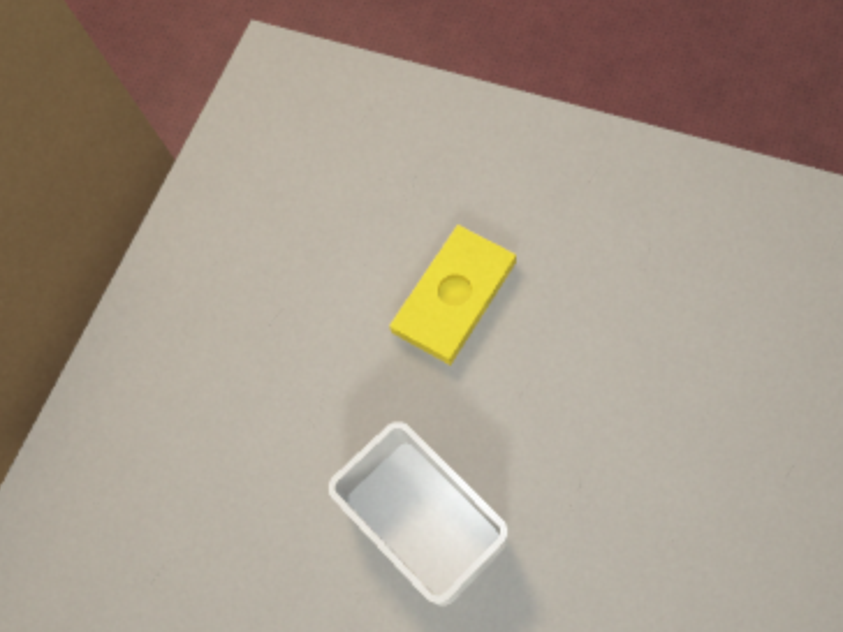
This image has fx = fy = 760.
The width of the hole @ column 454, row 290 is 27 mm.
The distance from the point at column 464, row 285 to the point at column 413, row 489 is 166 mm.
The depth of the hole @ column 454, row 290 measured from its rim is 8 mm.
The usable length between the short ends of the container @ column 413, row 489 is 104 mm.
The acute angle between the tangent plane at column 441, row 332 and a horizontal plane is 0 degrees.
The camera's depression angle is 66 degrees.
